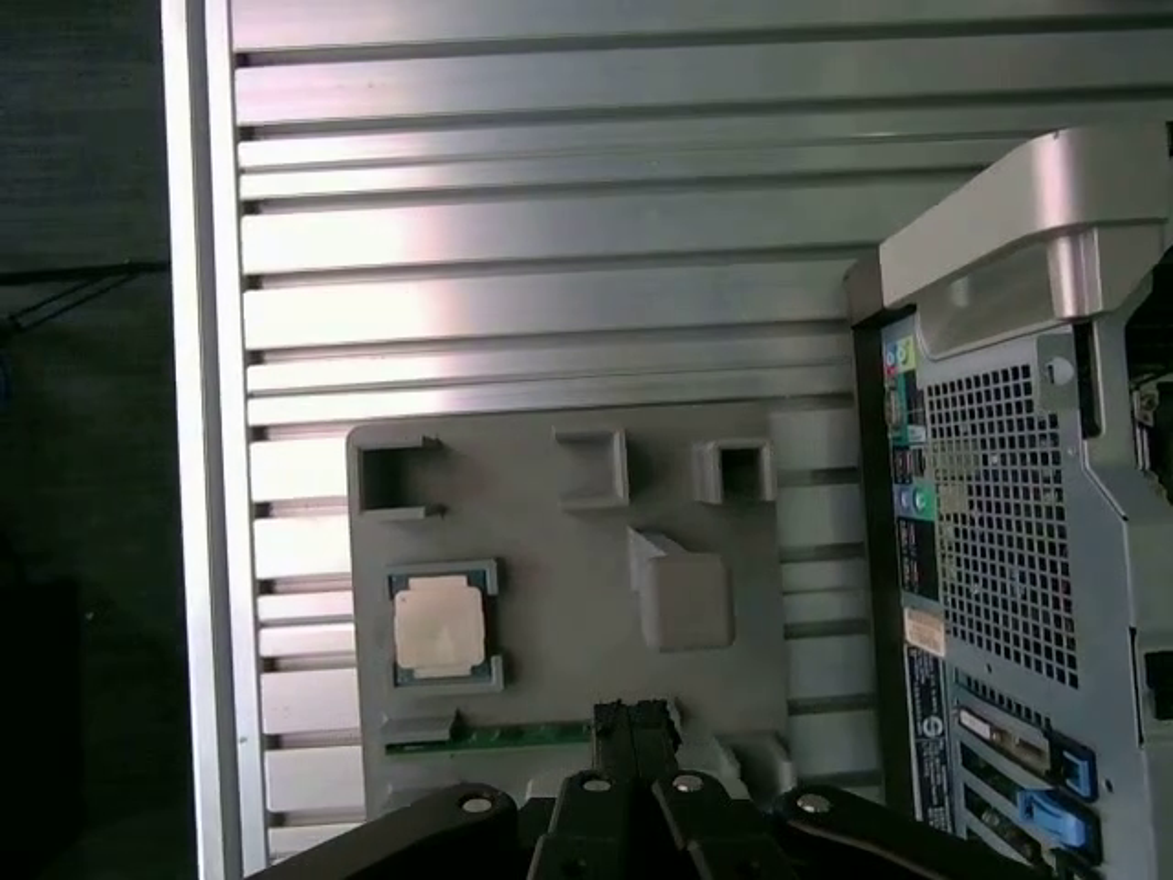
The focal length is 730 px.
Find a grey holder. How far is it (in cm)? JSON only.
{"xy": [686, 596], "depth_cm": 23.3}
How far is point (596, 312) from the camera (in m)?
0.383
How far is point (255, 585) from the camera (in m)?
0.377
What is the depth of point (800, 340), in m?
0.385
